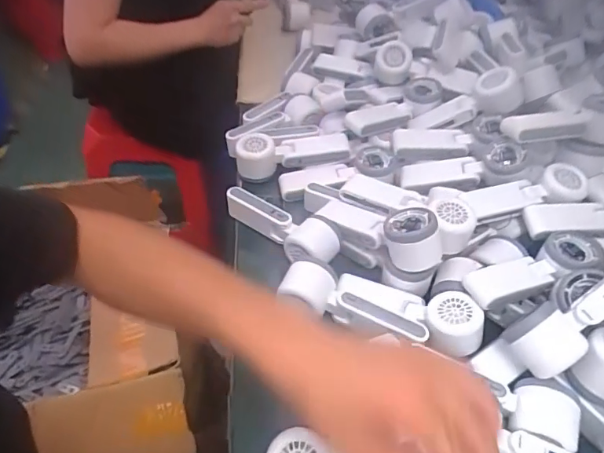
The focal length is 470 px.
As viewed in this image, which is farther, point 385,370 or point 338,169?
point 338,169

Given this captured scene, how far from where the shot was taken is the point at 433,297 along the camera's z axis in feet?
1.71

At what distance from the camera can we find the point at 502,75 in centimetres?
60.6

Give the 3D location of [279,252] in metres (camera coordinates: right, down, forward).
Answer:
(-0.029, 0.033, 0.600)

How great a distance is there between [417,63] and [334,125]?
0.15 metres

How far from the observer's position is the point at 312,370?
28.9cm

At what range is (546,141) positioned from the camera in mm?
583

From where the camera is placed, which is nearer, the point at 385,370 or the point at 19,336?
the point at 385,370

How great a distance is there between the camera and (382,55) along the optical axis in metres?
0.71

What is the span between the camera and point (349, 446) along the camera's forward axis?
0.967 ft

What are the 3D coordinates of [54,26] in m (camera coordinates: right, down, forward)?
(-0.927, -0.751, 1.723)

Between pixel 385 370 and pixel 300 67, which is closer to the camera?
pixel 385 370

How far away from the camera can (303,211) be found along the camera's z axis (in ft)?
2.13

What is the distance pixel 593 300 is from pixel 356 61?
0.50m

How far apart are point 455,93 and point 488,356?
1.242 feet

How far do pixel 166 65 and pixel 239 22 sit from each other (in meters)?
0.18

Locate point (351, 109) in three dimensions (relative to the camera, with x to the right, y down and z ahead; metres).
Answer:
(0.071, -0.168, 0.670)

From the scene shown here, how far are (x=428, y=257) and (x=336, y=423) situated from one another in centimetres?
30.1

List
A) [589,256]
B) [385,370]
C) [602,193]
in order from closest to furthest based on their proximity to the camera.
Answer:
[385,370] → [589,256] → [602,193]

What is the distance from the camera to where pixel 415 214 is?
0.52 m

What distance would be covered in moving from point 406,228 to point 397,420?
0.26 metres

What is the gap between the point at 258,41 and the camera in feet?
2.65

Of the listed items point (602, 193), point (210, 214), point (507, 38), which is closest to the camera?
point (602, 193)
